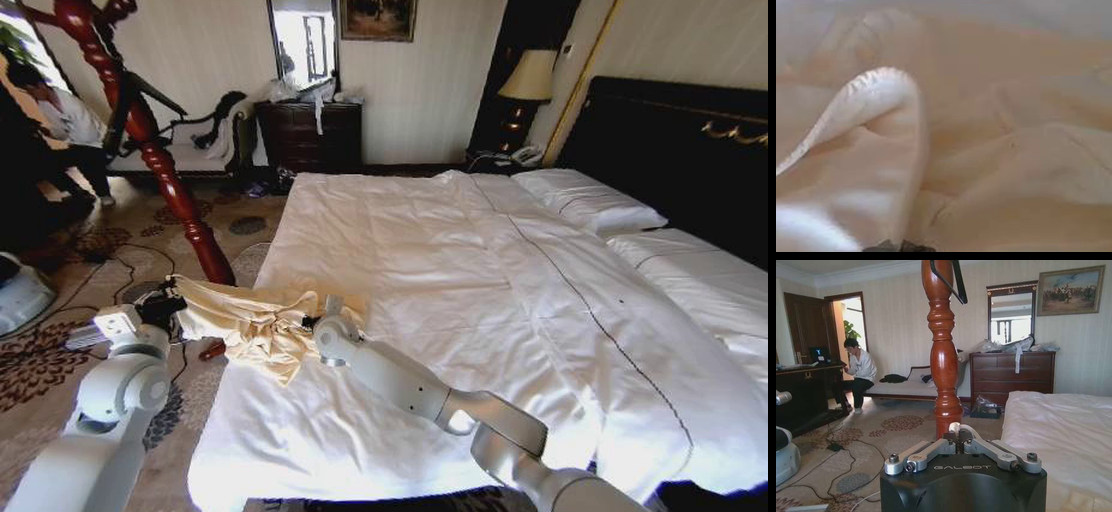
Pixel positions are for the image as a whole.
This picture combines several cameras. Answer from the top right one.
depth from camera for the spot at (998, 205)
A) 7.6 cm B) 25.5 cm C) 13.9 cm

B)

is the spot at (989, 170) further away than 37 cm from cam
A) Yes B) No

B)

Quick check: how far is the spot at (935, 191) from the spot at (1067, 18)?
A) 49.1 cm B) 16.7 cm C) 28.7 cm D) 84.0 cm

B)

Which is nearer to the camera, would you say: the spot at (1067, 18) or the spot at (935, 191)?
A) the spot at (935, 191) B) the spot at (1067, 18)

A)

